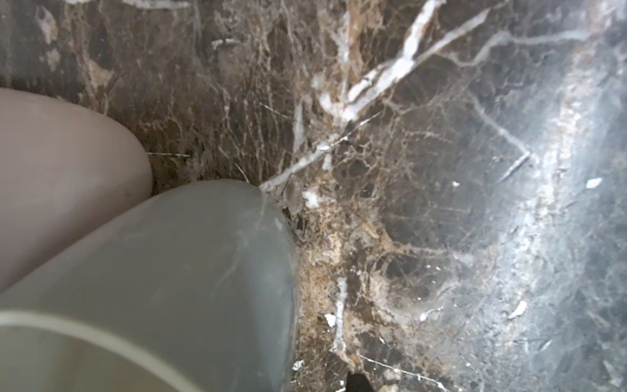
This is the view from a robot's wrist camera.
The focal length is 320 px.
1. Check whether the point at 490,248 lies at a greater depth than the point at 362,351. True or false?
False.
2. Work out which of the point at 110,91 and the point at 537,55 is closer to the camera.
The point at 537,55.
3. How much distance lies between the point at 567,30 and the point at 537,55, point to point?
1.1 cm.
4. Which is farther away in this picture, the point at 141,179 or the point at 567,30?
The point at 141,179.
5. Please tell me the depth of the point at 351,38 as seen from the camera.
13.7 cm.
